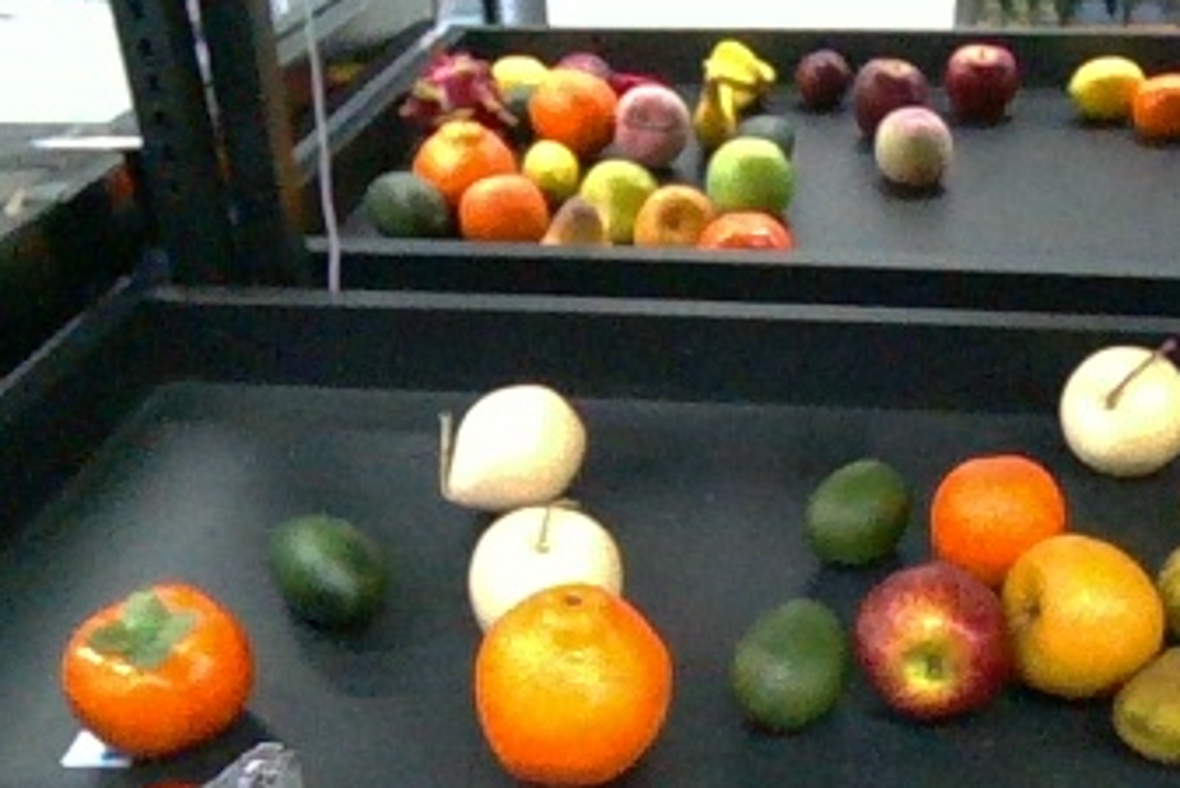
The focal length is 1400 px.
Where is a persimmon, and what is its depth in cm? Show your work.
Position in the image: (159, 663)
Edge pixels: (120, 598), (195, 749)
Size in pixels = √((195 - 120)² + (749 - 598)²) = 169 px
Real size ≈ 8.4 cm
Depth = focal length × real size / size in pixels = 1400 × 8.4 / 169 = 69.6 cm
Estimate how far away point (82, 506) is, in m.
0.910
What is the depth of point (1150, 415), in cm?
91.7
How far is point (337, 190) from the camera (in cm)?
137.3
